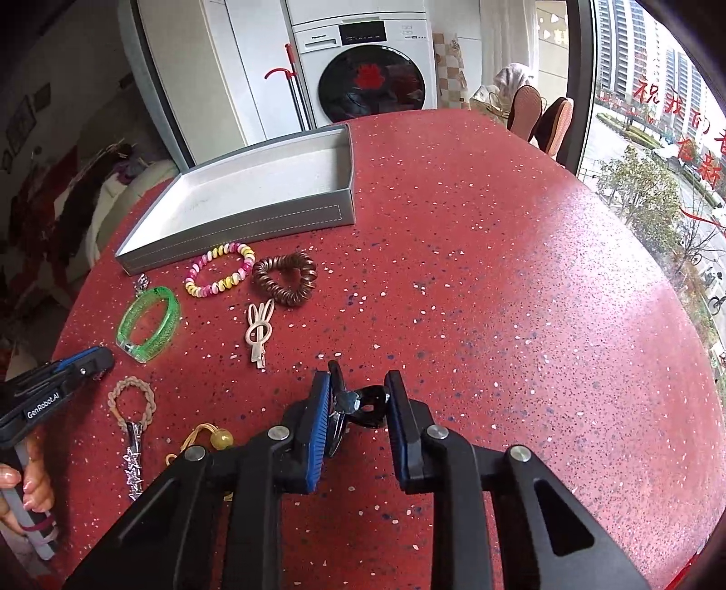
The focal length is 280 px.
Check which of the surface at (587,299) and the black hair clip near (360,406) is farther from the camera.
The surface at (587,299), it's more distant.
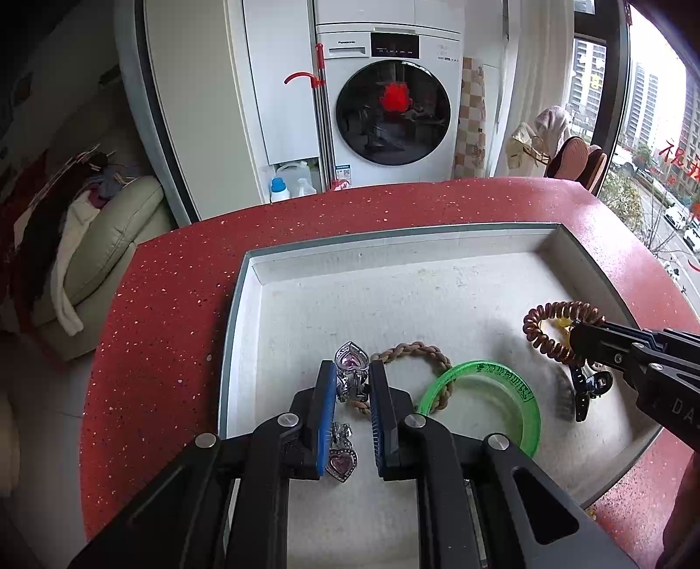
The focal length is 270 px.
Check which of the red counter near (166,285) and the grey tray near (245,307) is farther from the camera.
The red counter, it's more distant.
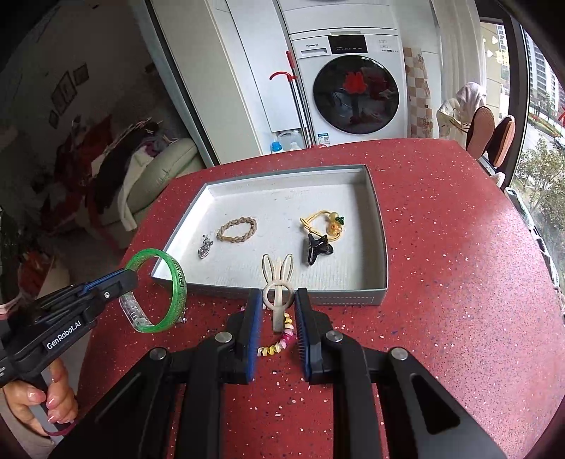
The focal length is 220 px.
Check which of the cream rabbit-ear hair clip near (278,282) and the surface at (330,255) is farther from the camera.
The surface at (330,255), it's more distant.
